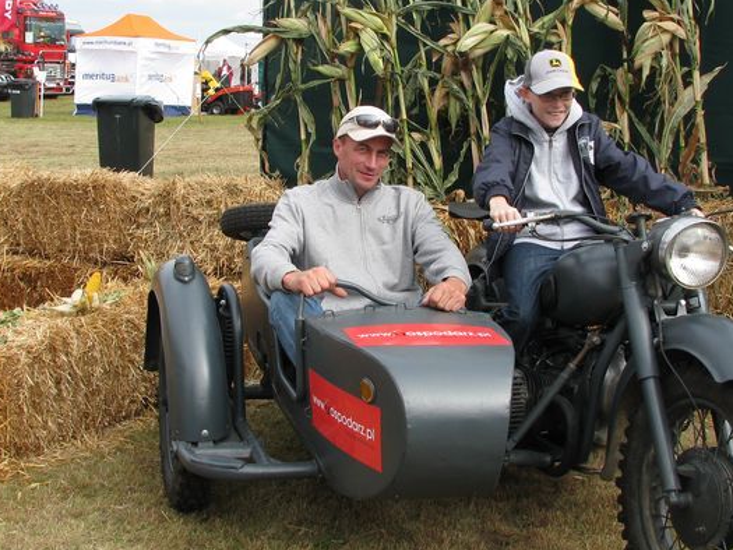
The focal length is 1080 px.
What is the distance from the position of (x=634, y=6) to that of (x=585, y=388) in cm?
370

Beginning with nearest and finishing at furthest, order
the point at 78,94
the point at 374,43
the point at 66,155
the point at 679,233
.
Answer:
the point at 679,233 < the point at 374,43 < the point at 66,155 < the point at 78,94

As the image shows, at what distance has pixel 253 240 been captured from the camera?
3967 mm

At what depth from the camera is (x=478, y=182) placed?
3692mm

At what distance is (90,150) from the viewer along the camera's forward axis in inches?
611

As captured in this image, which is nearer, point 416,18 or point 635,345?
point 635,345

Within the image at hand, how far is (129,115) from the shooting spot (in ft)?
29.4

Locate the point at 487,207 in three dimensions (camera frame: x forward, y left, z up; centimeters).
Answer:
(361, -40, 23)

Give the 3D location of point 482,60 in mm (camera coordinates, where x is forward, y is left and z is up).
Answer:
(5660, -605, 1121)

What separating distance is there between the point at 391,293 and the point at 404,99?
2257 mm

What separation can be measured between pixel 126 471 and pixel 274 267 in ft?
4.00

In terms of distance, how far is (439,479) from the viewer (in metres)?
2.80

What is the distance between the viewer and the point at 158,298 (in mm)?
3814

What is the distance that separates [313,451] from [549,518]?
3.03ft

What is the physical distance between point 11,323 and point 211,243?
168 centimetres

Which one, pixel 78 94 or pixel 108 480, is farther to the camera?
pixel 78 94

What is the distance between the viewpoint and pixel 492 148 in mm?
3832

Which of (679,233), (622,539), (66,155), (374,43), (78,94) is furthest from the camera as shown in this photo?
(78,94)

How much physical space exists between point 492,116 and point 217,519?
3.22 m

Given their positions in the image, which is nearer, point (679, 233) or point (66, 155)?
point (679, 233)

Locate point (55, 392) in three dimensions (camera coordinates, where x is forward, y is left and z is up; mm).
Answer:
(4297, 1243, -471)

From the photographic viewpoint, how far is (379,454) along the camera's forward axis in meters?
2.85

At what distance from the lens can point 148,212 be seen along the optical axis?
635 centimetres
